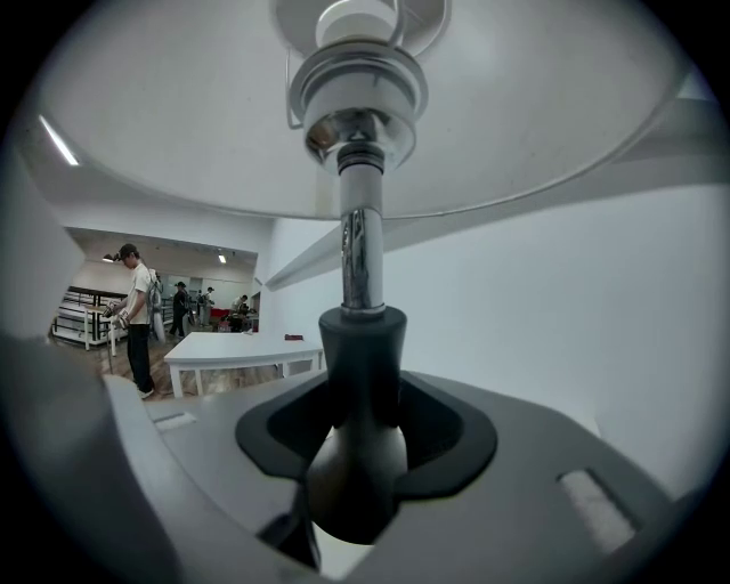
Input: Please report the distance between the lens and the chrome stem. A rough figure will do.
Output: 78 millimetres
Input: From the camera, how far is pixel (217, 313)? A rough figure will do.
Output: 3946 millimetres
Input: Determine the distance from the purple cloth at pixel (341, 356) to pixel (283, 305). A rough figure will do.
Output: The camera can't see the purple cloth from here.
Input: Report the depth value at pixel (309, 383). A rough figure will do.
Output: 81 millimetres
